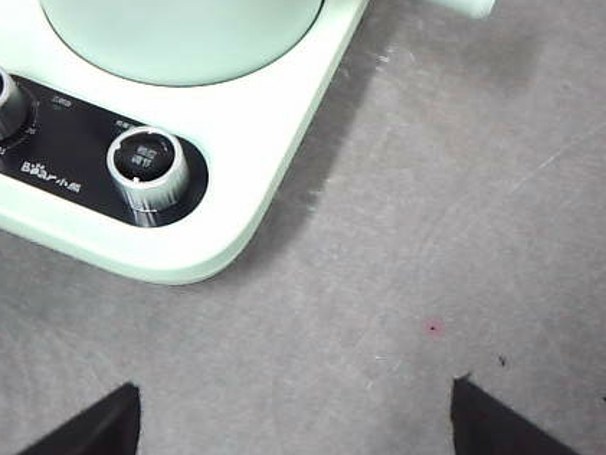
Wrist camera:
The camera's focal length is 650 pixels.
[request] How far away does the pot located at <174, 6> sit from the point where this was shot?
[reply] 10.9 inches
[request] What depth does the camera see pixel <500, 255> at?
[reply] 13.7 inches
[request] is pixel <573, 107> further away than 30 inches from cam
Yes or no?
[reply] No
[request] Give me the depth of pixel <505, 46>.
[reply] 16.3 inches
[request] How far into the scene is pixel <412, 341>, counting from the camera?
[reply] 12.8 inches
